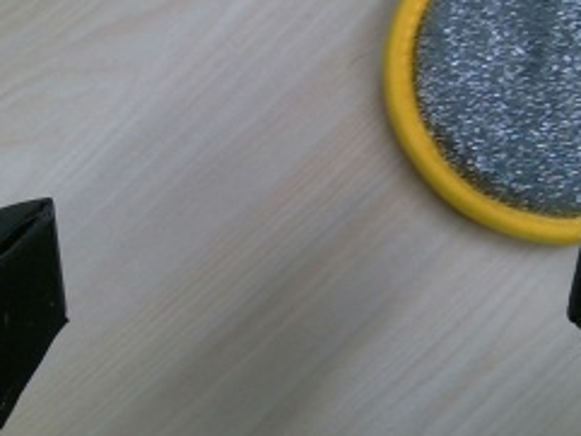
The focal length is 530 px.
Please compute the straight-line distance between the point at x=529, y=263 and the point at x=304, y=174. [inches] Use a full sentence.
The point at x=529, y=263 and the point at x=304, y=174 sit about 3.3 inches from each other.
how far apart the point at x=439, y=266 and the point at x=165, y=133
[inches] Reply in plain English.
Straight-line distance, the point at x=439, y=266 to the point at x=165, y=133: 4.3 inches.
how far apart the point at x=413, y=302 and the point at x=466, y=20
[inches] Use a full sentence.
In the real scene, the point at x=413, y=302 and the point at x=466, y=20 are separated by 3.9 inches, point to point.
